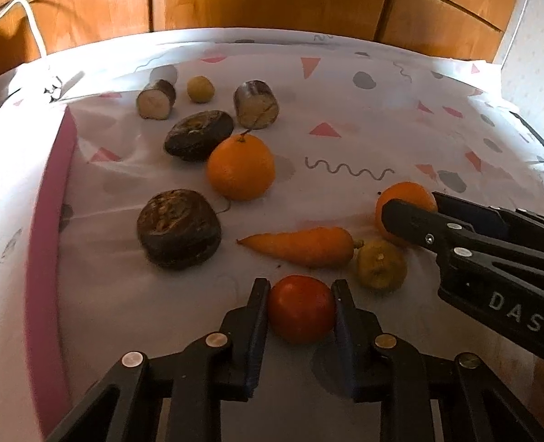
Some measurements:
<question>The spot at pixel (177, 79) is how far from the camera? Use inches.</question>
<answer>~9.8 inches.</answer>
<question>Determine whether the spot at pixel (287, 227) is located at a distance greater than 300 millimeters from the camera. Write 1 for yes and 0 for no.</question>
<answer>0</answer>
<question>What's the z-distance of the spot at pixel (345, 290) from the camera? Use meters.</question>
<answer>~0.107 meters.</answer>
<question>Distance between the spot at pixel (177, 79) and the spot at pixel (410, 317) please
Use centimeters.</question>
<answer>~28.7 centimeters.</answer>
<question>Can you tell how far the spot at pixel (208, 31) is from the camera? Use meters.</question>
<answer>~0.335 meters.</answer>
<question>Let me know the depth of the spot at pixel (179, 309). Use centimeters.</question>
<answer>~12.0 centimeters.</answer>
